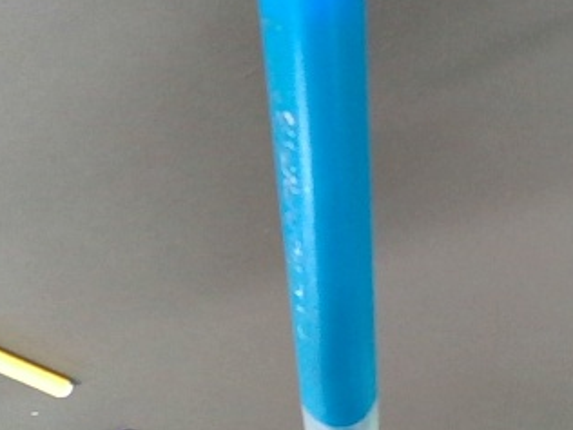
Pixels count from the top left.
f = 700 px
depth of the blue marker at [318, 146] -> ~0.105 meters
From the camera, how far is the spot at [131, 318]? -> ~0.527 meters
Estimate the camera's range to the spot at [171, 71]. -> ~0.353 meters
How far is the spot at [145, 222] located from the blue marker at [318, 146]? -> ~0.348 meters
